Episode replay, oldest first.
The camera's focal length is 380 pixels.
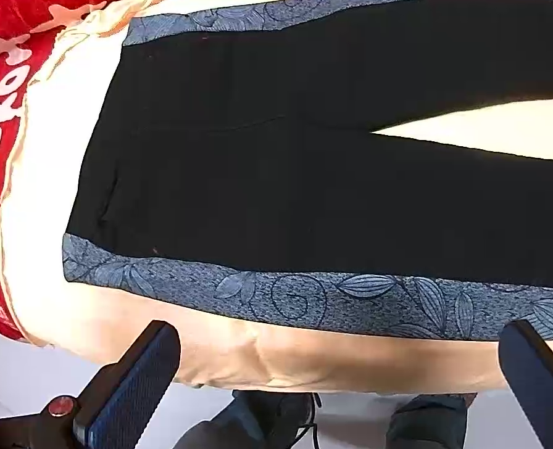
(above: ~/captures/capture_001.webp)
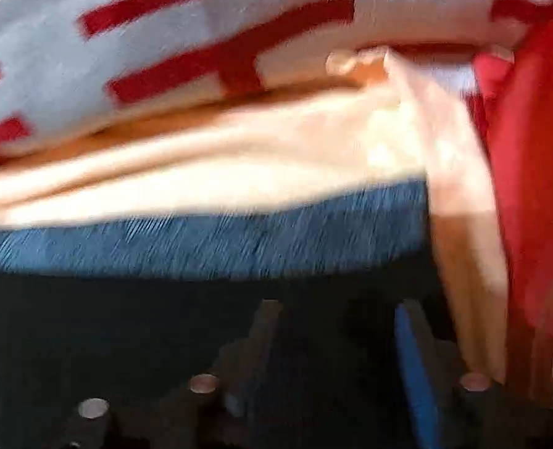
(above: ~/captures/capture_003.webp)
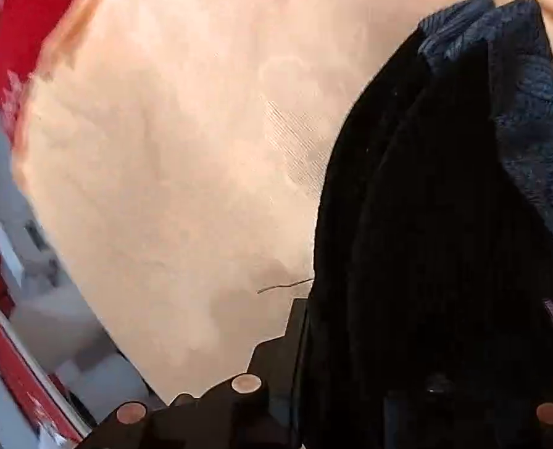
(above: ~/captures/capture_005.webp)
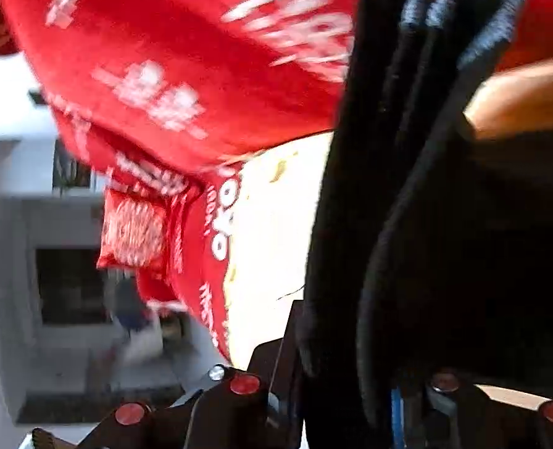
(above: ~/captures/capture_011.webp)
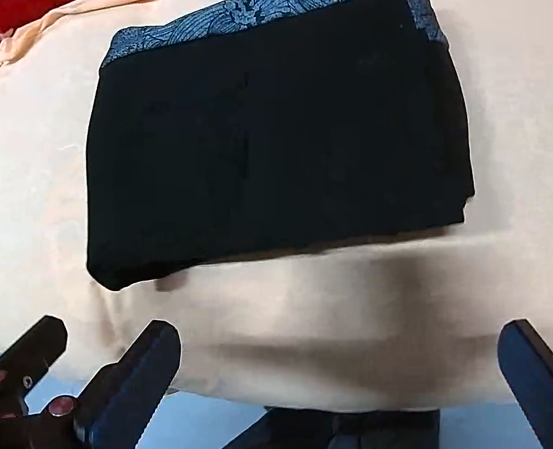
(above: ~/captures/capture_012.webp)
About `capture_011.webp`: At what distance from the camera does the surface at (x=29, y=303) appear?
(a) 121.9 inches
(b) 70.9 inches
(a)
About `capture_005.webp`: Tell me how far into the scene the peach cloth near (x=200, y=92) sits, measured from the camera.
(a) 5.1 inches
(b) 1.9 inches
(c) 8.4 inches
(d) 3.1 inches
(c)
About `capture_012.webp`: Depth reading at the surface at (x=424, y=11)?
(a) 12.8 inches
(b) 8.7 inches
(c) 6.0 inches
(b)
